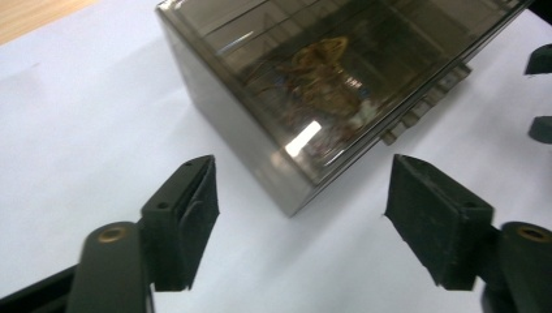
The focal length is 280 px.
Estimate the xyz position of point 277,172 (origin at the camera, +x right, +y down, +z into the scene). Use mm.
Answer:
(1, 9, 163)

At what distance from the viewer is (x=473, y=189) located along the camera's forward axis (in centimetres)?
24.7

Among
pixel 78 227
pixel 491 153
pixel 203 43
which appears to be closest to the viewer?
pixel 203 43

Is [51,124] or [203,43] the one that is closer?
[203,43]

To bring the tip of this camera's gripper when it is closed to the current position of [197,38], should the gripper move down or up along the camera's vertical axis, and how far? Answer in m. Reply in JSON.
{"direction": "up", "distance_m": 0.072}

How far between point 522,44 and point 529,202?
18.3 cm

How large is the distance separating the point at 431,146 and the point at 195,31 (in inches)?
8.69

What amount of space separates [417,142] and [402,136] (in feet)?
0.046

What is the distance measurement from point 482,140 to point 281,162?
0.227 metres

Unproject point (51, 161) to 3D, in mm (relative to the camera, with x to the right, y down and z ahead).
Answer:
(-178, 3, 222)

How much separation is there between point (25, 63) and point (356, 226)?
0.318m

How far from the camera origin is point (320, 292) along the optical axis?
0.208 m

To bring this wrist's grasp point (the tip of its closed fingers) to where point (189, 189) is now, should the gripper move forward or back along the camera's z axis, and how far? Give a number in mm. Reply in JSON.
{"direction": "back", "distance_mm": 36}

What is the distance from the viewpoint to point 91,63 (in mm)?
254

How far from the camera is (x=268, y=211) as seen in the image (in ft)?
0.737

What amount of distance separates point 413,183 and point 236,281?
16.2 cm

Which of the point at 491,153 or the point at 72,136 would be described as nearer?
the point at 72,136

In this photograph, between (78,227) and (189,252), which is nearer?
(189,252)

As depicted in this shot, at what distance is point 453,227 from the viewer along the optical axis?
2.68 inches

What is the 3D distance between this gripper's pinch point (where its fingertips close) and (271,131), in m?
0.031

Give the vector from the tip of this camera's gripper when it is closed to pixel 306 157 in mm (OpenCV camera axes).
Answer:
(5, -7, 18)

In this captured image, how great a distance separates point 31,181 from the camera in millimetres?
216

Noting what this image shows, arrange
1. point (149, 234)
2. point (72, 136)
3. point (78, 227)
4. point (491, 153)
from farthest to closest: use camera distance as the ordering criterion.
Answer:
point (491, 153) → point (72, 136) → point (78, 227) → point (149, 234)

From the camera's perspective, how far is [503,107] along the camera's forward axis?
11.01 inches

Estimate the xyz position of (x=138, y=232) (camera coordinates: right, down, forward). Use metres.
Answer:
(-0.032, 0.018, 0.066)

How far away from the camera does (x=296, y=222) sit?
22.4 centimetres

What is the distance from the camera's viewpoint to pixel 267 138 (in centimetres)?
13.9
